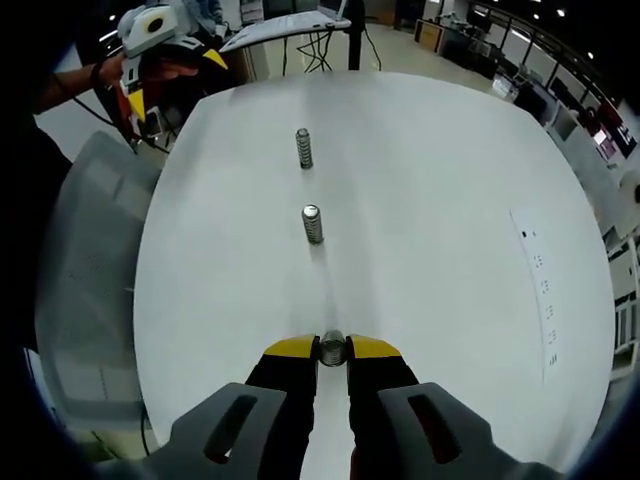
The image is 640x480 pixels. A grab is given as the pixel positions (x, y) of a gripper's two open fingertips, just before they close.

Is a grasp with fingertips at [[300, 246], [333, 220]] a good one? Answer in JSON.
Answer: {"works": true}

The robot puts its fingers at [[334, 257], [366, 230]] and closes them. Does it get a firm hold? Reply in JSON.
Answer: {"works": false, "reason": "misses"}

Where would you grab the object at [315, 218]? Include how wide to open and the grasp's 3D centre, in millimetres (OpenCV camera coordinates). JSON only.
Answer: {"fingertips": [[294, 232], [333, 225]], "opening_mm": 37, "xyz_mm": [-14, -15, 195]}

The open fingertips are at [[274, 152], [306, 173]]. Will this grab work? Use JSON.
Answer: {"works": false, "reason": "misses"}

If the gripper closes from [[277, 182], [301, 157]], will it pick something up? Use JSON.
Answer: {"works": false, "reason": "finger_hits_object"}

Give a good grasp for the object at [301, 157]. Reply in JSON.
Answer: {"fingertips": [[289, 154], [320, 149]]}

